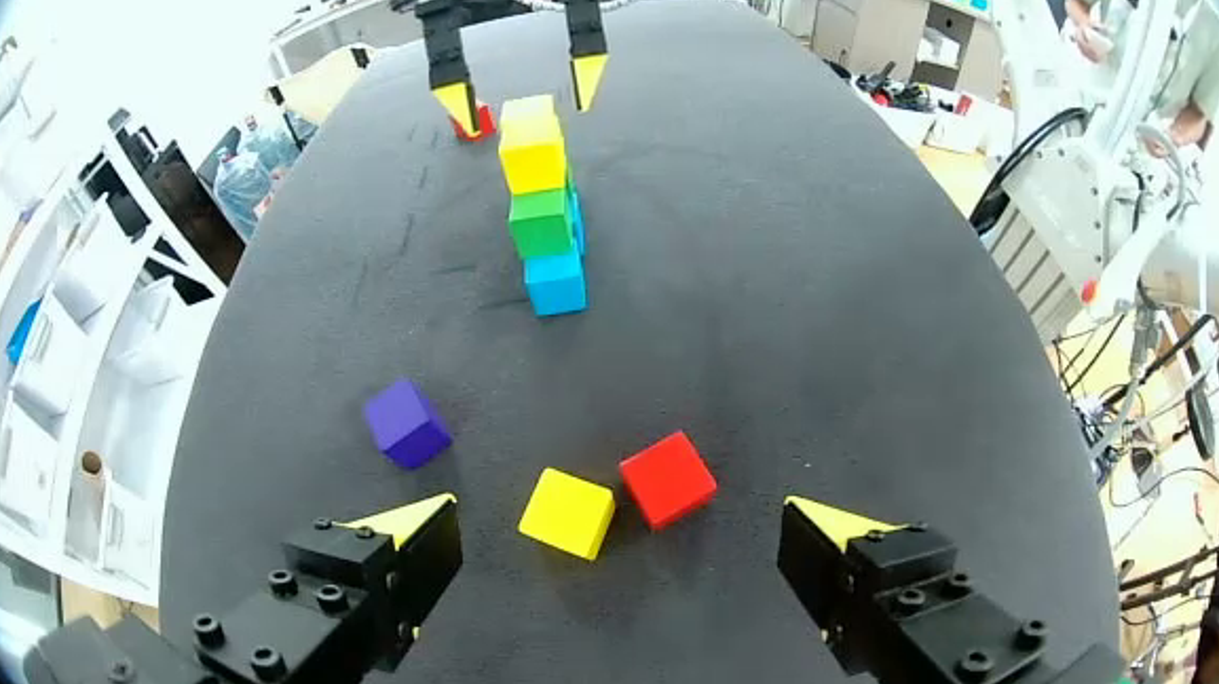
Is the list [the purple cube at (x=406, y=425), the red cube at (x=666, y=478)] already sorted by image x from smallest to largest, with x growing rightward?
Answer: yes
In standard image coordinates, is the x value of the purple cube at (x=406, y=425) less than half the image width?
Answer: yes
